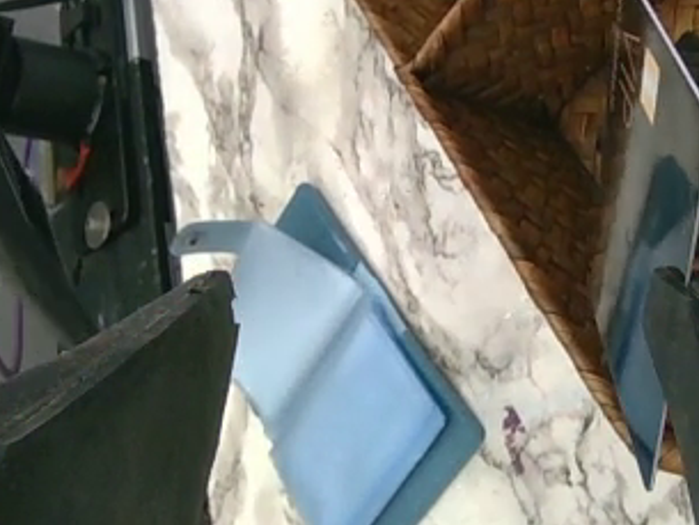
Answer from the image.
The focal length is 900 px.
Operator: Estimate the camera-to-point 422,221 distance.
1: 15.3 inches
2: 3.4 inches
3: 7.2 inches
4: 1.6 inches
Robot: 1
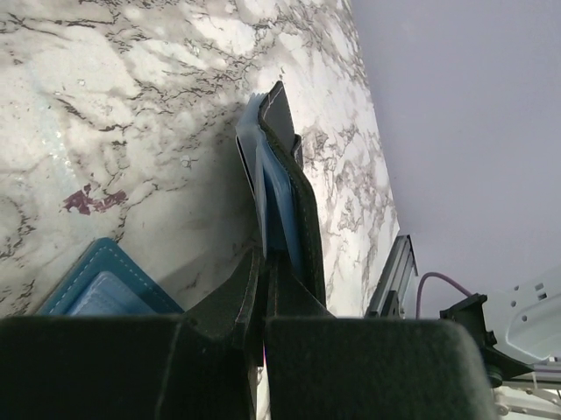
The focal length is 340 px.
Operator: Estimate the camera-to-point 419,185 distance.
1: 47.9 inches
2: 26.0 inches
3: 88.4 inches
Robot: 2
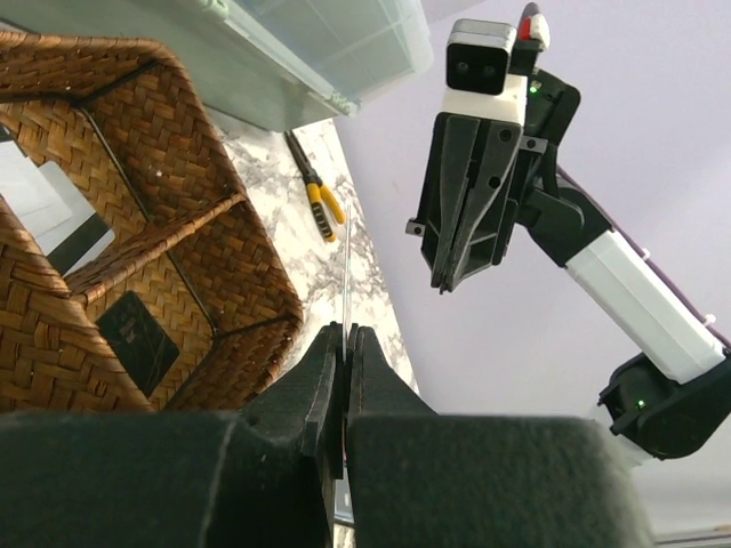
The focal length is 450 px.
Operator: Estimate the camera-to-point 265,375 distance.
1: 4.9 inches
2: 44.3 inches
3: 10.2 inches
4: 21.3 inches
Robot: 3
